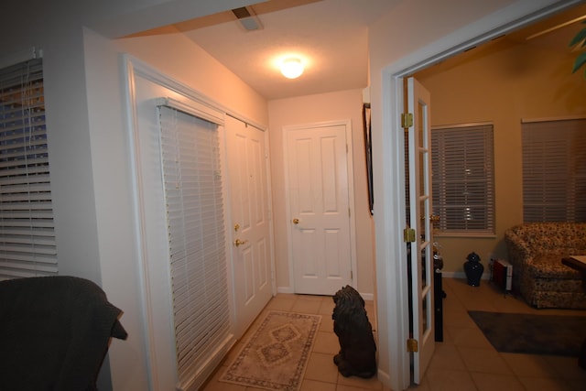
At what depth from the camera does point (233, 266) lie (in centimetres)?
228

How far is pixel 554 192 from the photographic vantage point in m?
3.27

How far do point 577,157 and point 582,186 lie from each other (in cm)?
38

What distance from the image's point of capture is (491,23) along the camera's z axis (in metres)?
1.05

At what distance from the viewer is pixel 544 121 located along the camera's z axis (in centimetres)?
327

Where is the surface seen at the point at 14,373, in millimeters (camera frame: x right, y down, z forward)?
(-1057, 674, 939)

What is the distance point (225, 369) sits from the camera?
6.53 ft

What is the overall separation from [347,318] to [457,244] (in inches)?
108

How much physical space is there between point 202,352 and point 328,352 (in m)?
1.04

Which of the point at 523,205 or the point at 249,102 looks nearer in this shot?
the point at 249,102

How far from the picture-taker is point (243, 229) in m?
2.49

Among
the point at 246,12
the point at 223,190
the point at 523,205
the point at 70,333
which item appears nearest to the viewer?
the point at 70,333

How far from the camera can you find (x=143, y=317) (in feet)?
4.56

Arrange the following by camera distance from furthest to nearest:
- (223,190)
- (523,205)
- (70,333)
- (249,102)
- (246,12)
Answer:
(523,205) > (249,102) > (223,190) > (246,12) > (70,333)

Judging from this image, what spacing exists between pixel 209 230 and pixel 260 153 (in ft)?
4.33

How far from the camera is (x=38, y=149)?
130cm

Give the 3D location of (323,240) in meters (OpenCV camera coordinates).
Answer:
(0.39, 0.57, 3.16)

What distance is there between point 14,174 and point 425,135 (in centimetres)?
260

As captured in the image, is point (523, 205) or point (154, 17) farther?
point (523, 205)

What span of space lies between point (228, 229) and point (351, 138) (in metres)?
1.81

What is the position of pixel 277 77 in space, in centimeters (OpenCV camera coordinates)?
(-15, -121, 254)

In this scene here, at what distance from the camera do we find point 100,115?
3.98 ft
